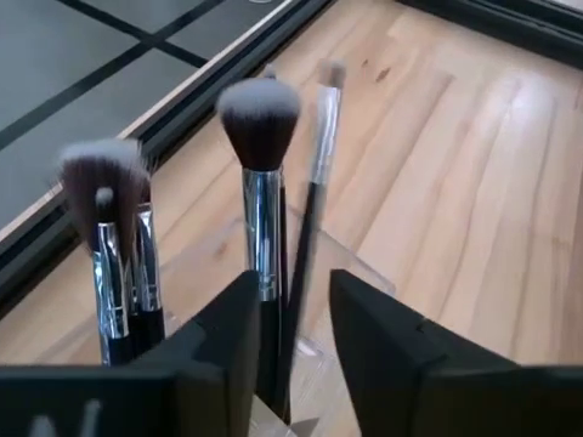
**For this frame, decide whether the end effector is aligned with the thin brush at (310, 208) to within 3 centimetres. Reply YES or NO.**
YES

**How far forward until the jaws are level with the thin brush at (310, 208)? Answer in centimeters. Just the number.**
3.1

**To line the tool tip up with the brushes at (119, 231), do you move up or down in the image?**
up

**The brushes at (119, 231) sits on which side of the fingers, left or right?**
left

